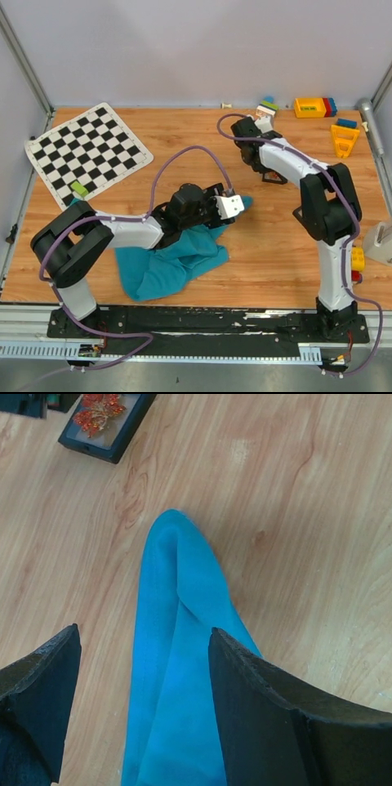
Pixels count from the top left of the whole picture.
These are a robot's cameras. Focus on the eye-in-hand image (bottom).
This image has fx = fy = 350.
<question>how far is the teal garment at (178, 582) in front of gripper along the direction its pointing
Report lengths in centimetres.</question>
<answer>About 5.6 cm, forward only.</answer>
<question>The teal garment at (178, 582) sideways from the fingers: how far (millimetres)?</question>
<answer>For the teal garment at (178, 582): 20 mm to the right.</answer>
